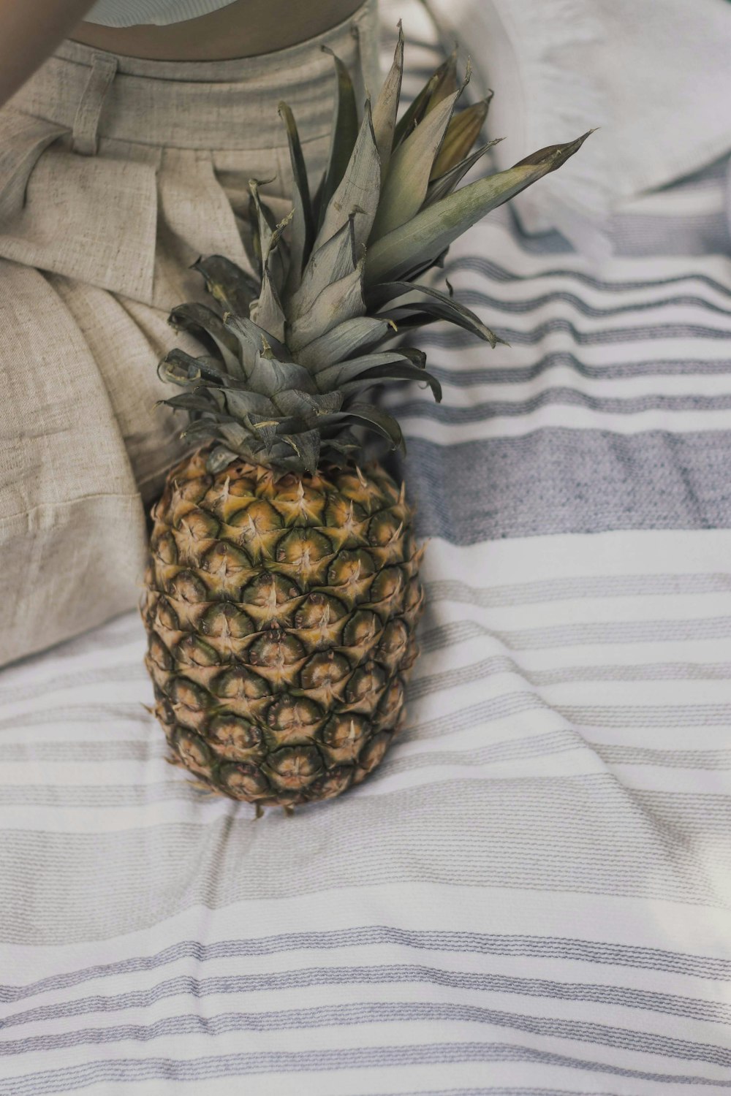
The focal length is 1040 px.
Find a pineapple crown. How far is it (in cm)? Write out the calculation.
Location: (342, 280)
Opposite edges: (210, 471), (467, 67)
Size in the image = √((467 - 210)² + (471 - 67)²) = 479 px
Physical size ≈ 18.4 cm
Depth = focal length × physical size / size in the image = 1040 × 18.4 / 479 = 39.9 cm
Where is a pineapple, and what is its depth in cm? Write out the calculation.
Location: (289, 456)
Opposite edges: (234, 796), (398, 45)
Size in the image = √((398 - 234)² + (796 - 45)²) = 769 px
Physical size ≈ 30.4 cm
Depth = focal length × physical size / size in the image = 1040 × 30.4 / 769 = 41.1 cm
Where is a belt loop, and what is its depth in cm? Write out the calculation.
Location: (92, 104)
Opposite edges: (79, 153), (107, 54)
Size in the image = √((107 - 79)² + (153 - 54)²) = 103 px
Physical size ≈ 4.6 cm
Depth = focal length × physical size / size in the image = 1040 × 4.6 / 103 = 46.4 cm
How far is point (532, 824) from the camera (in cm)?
44.7
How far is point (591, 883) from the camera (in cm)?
43.1
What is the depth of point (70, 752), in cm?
48.8
